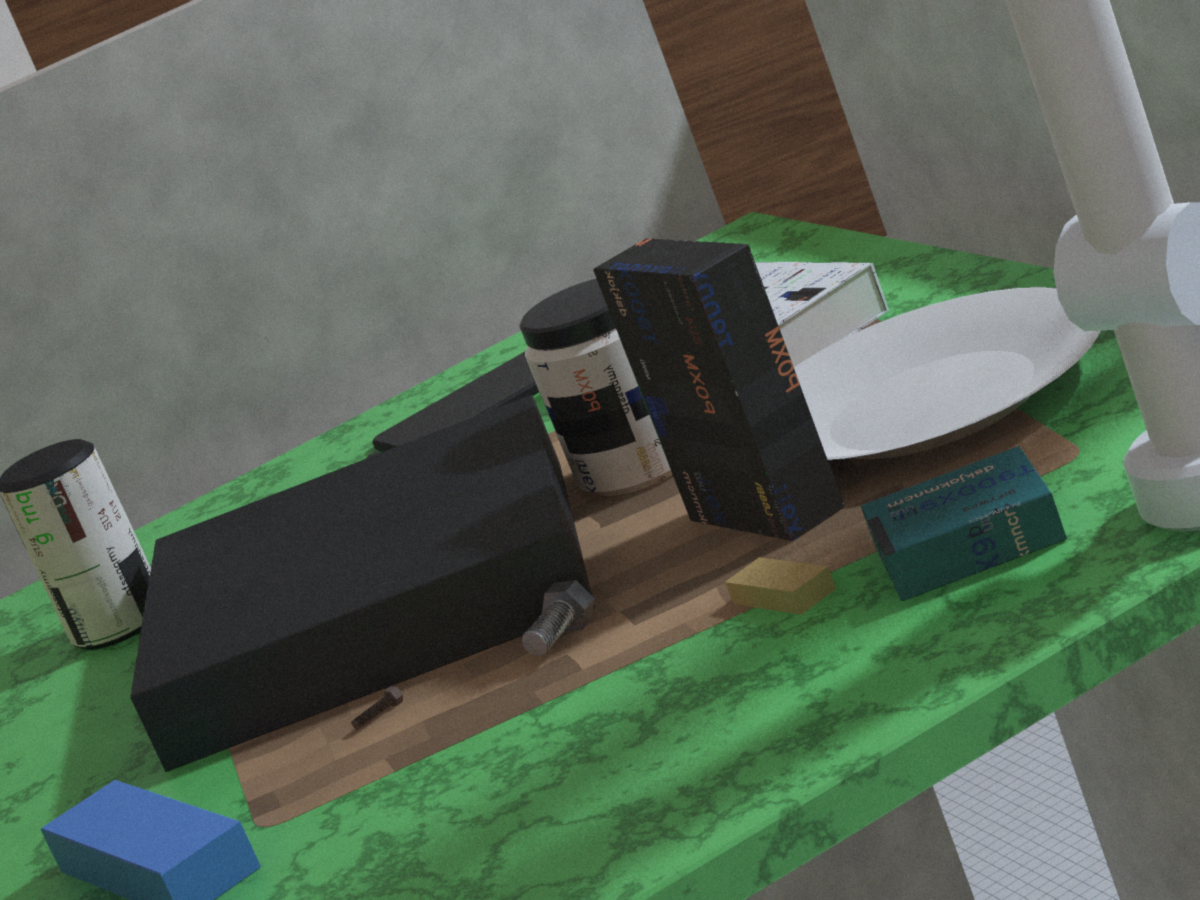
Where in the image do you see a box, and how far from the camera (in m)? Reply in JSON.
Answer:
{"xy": [352, 583], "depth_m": 1.627}

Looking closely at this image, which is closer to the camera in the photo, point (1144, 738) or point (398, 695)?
point (398, 695)

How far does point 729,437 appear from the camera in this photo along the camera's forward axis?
1.584 meters

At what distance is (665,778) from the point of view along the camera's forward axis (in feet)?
4.524

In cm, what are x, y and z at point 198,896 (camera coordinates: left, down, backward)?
(20.0, 22.2, -143.0)

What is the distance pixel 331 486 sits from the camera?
179.8 centimetres

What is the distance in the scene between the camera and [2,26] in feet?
12.546

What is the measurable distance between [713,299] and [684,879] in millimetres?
372

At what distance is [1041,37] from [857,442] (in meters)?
0.386

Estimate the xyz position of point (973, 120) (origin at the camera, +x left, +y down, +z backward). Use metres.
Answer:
(-0.268, -0.236, -2.066)

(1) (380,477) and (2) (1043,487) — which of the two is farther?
(1) (380,477)

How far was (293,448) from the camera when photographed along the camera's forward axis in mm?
2163

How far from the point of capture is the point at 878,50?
214.0cm

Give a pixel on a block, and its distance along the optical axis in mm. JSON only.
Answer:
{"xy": [150, 846], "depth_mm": 1452}

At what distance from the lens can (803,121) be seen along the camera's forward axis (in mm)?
4936

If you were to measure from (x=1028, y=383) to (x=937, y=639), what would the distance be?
0.296 meters

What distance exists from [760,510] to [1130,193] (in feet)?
1.058

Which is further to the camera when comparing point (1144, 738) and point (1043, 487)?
point (1144, 738)

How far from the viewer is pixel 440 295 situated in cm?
219.3
